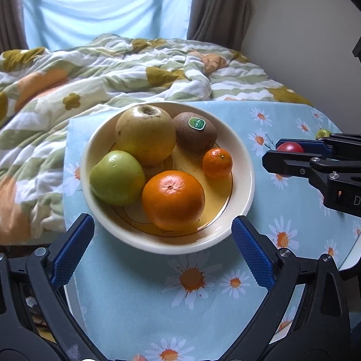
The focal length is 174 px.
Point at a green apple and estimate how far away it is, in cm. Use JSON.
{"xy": [116, 178], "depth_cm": 14.9}
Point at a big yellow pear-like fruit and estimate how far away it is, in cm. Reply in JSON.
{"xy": [145, 135], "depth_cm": 17.2}
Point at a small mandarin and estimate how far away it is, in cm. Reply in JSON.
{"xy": [217, 162], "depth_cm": 18.8}
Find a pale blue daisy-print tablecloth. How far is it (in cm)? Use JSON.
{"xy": [193, 310], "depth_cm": 13.2}
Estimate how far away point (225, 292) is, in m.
0.14
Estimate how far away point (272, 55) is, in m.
0.84
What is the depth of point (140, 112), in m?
0.18
